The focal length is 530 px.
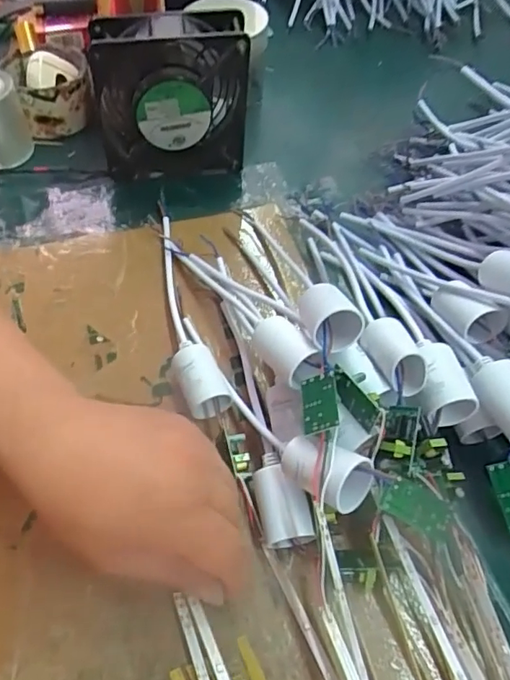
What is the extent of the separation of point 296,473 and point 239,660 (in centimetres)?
10.3

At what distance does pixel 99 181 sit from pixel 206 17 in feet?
0.517

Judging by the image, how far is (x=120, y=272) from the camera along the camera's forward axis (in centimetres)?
42.0

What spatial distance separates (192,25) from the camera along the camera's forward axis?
415 millimetres

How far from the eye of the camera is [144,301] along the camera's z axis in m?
0.403

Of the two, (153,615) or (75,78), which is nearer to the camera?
(153,615)

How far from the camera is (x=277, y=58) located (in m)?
0.625

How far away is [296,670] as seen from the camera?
0.270 m

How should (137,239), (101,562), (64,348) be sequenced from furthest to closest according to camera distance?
(137,239) → (64,348) → (101,562)

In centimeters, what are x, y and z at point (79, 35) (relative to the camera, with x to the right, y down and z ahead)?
(-17.2, -29.3, 52.5)

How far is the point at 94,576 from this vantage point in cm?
28.5

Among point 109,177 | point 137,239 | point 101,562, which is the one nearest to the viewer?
point 101,562

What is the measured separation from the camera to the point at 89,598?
28.0 centimetres

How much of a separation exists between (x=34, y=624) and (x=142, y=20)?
42.2 cm

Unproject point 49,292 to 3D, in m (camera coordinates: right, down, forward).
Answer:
(-0.160, -0.037, 0.403)

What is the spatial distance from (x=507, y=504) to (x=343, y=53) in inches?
21.01

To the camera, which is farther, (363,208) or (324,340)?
(363,208)

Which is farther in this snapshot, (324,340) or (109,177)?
(109,177)

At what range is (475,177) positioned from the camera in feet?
1.353

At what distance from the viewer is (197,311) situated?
0.400 m

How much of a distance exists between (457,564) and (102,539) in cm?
18.6

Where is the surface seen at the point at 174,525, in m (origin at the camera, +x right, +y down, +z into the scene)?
(-0.036, 0.083, 0.230)

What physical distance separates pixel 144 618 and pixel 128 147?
0.380m
